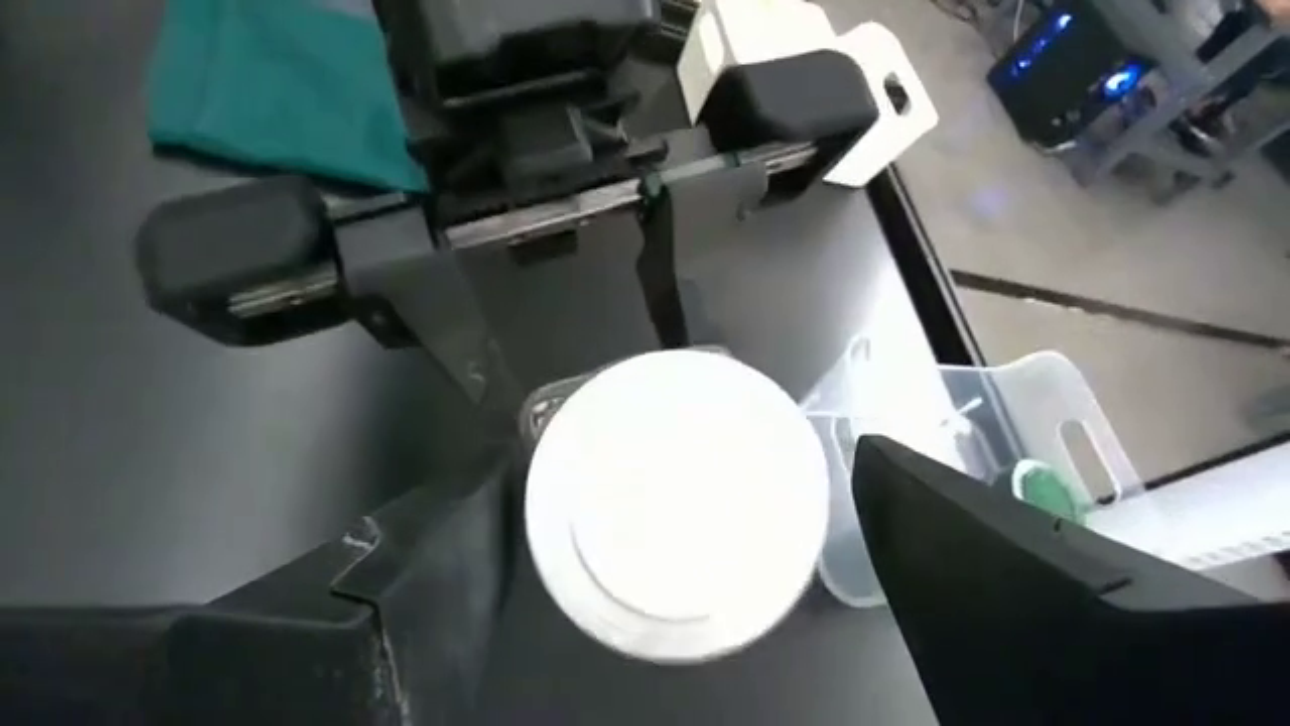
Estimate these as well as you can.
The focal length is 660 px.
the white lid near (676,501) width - 1.7 inches
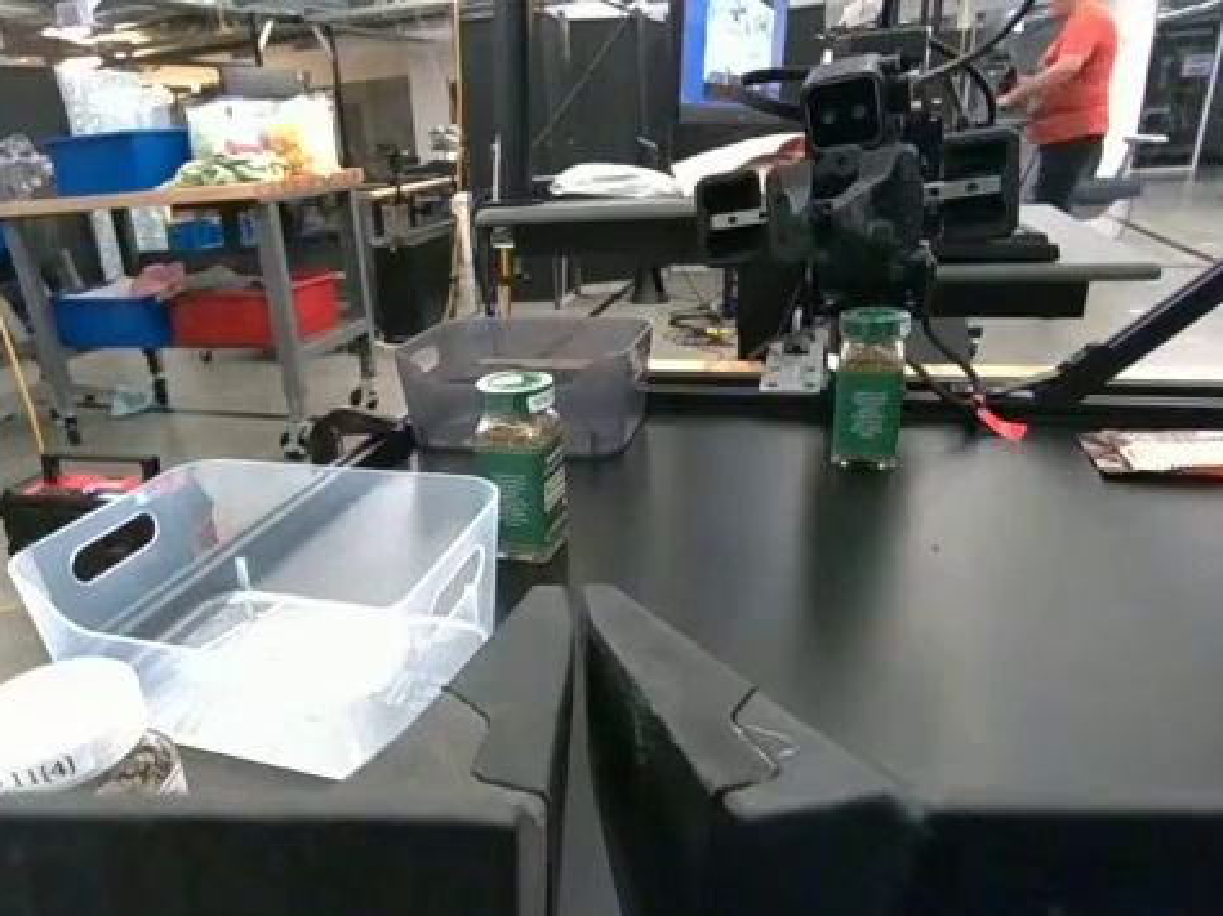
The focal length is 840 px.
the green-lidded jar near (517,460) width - 2.0 inches
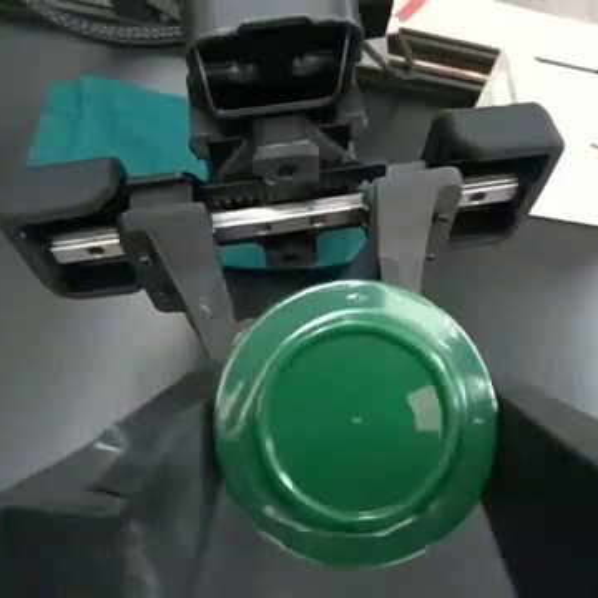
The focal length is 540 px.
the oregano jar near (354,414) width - 1.8 inches
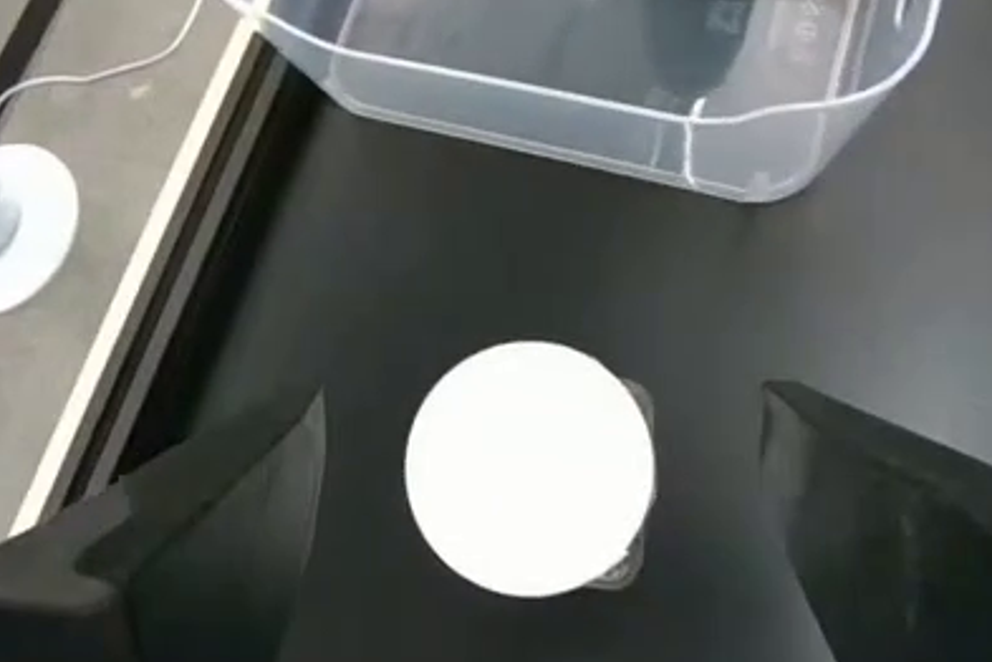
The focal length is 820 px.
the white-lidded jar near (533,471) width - 1.8 inches
